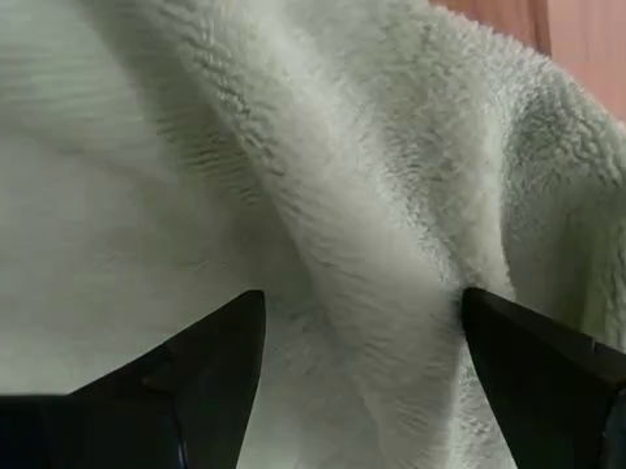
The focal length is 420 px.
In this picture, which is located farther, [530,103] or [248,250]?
[248,250]

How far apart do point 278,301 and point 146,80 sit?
0.218 feet

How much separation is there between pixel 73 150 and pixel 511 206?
0.375 feet

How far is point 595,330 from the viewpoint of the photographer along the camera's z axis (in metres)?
0.097

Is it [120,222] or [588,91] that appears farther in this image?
[120,222]

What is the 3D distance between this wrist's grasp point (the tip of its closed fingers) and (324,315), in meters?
0.017

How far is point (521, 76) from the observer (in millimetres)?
92

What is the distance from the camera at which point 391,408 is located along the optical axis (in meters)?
0.118

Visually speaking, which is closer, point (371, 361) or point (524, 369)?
point (524, 369)

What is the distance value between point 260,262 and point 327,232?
1.12 inches

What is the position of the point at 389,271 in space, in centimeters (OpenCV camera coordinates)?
(1.9, 0.9, 10.2)

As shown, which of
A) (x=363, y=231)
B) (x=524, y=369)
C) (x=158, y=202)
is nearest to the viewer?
(x=524, y=369)

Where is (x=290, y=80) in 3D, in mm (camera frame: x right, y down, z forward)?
(-5, -33, 89)

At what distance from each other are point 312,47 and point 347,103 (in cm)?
1.4

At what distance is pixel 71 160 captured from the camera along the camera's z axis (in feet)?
0.382

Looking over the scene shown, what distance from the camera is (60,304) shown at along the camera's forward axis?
0.134 metres

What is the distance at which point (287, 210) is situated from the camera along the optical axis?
10.0 cm

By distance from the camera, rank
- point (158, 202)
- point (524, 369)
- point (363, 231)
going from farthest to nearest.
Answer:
point (158, 202), point (363, 231), point (524, 369)

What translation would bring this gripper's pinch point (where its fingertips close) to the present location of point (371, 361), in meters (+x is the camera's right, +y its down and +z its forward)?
(0.000, 0.016, 0.005)

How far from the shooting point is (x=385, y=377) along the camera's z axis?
114mm

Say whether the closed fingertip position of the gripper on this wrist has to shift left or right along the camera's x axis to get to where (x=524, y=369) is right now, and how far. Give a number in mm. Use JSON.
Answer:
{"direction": "right", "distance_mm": 24}

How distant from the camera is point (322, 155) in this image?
0.308 ft

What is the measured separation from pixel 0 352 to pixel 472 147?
0.160 m

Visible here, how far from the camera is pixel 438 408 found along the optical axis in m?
0.116

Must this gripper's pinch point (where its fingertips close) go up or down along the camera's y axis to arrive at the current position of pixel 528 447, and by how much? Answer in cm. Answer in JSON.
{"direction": "down", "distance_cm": 2.1}

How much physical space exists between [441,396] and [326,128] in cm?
7.8

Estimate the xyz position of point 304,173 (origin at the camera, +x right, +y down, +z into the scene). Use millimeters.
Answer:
(-2, -14, 94)
